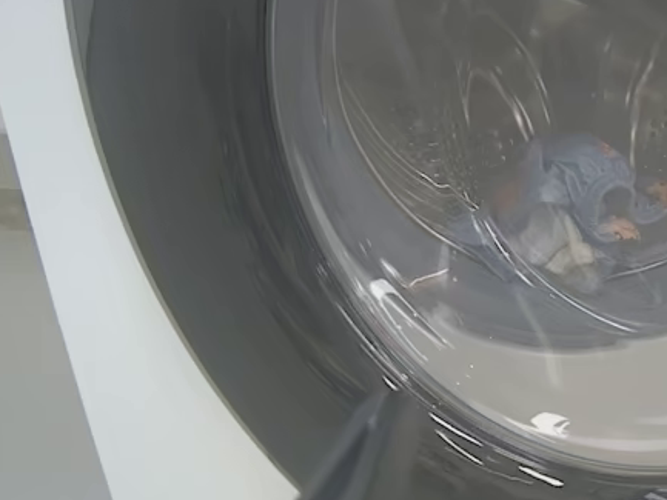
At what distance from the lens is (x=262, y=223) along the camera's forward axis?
0.425 meters

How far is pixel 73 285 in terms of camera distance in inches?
19.40

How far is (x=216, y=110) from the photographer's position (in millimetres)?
409

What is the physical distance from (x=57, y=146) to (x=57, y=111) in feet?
0.064

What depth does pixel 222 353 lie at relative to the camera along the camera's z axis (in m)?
0.448

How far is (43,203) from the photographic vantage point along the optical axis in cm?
47.0

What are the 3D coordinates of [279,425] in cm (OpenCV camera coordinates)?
(-2.8, 9.8, 44.0)

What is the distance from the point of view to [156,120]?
40.7cm

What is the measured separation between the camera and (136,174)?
16.37 inches

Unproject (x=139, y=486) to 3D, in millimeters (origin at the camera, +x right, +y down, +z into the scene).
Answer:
(-125, 161, 555)

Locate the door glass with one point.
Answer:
(573,213)

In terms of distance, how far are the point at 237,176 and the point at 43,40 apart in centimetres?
10.8

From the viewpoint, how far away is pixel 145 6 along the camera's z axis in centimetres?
38.7
